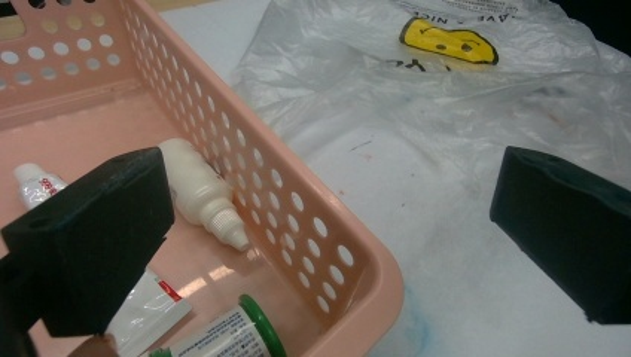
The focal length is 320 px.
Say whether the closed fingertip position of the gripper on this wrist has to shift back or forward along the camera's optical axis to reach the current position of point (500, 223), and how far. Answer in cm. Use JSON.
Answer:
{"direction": "back", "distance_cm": 2.8}

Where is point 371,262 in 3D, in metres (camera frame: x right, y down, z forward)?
(0.019, 0.028, 0.109)

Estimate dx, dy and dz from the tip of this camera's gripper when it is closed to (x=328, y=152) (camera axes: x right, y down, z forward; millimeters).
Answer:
(5, -16, 146)

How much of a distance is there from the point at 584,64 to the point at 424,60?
176 mm

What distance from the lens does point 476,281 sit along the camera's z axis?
197 millimetres

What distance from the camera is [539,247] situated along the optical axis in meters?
0.070

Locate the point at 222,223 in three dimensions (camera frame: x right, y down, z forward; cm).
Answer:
(-5.1, 2.4, 17.5)

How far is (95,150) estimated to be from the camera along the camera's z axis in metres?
0.224

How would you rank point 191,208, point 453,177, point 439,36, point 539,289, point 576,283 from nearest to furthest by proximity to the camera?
1. point 576,283
2. point 191,208
3. point 539,289
4. point 453,177
5. point 439,36

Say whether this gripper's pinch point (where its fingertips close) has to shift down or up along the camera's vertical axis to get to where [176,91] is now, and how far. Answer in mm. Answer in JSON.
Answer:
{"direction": "up", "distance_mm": 52}

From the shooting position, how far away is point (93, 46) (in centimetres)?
24.4

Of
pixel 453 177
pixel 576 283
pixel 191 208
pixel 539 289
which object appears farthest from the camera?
pixel 453 177

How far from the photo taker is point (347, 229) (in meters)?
0.115

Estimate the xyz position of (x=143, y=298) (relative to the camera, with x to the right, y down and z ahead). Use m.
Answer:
(-0.085, 0.059, 0.158)

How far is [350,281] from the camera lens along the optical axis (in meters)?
0.126

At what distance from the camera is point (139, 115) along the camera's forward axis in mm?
251

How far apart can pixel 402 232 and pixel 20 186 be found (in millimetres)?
228

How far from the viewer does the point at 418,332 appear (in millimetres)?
174

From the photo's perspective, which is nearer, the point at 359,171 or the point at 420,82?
the point at 359,171

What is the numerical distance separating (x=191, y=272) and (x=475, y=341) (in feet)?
0.524

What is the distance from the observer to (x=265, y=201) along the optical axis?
161 mm

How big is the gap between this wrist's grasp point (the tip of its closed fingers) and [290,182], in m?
0.030

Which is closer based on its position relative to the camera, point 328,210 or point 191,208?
point 328,210

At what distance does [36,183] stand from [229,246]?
113 mm

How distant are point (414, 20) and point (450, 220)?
0.280 m

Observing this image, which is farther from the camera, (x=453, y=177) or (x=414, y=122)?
(x=414, y=122)

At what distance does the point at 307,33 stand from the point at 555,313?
1.099ft
